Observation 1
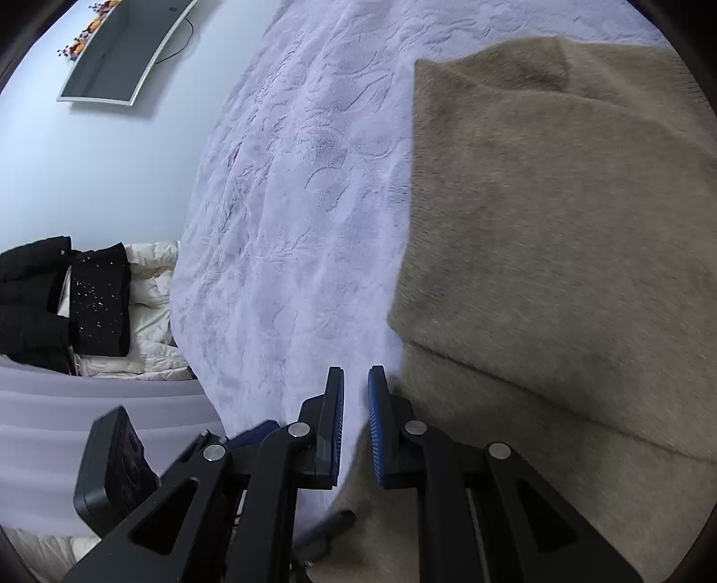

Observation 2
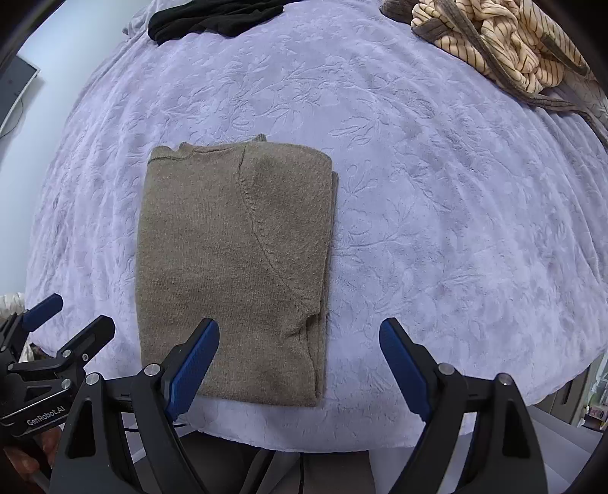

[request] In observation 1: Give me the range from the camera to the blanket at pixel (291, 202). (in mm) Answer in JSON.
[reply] {"value_mm": 186}
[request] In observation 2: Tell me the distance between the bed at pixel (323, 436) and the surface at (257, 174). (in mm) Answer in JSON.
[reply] {"value_mm": 267}
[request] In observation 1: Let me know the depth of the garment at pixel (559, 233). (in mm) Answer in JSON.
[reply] {"value_mm": 73}
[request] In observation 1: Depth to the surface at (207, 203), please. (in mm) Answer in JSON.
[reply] {"value_mm": 361}
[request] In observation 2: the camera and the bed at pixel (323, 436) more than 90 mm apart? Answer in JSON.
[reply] {"value": true}
